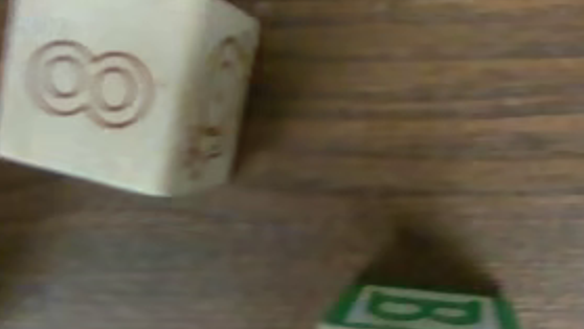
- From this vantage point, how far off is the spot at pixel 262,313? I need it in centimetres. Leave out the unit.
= 13.1
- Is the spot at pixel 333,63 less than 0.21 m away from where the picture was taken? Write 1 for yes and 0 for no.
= 1
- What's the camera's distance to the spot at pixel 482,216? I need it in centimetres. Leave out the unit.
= 12.1
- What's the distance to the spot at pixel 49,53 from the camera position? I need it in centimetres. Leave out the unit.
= 10.4
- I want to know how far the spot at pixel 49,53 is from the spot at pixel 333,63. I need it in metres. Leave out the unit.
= 0.049
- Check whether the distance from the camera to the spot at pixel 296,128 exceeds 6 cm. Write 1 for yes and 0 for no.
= 1
